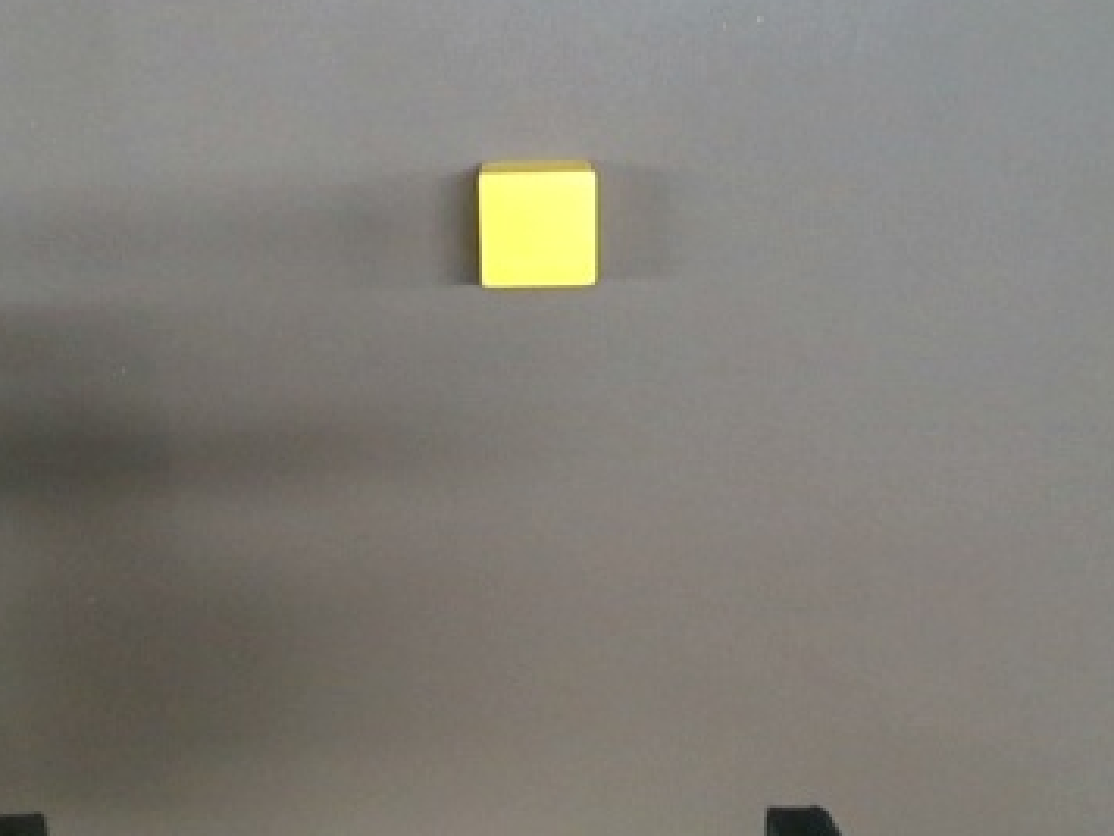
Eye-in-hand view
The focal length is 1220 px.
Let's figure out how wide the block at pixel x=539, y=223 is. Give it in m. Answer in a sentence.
The real width of the block at pixel x=539, y=223 is roughly 0.052 m.

